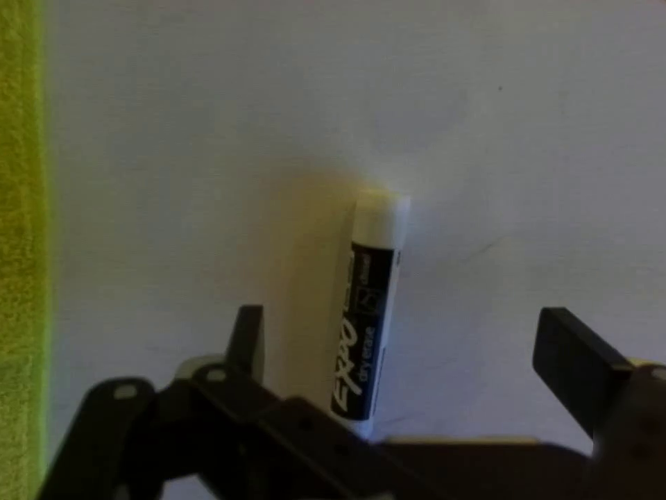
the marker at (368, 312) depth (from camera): 17.9 centimeters
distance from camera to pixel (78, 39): 16.6 centimeters
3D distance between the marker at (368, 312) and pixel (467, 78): 9.0 centimeters
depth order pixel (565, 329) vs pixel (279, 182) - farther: pixel (279, 182)
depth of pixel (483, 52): 18.3 centimeters
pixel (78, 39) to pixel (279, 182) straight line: 8.2 centimeters
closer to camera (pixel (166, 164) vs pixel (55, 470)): pixel (55, 470)
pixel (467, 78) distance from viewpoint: 18.4 centimeters
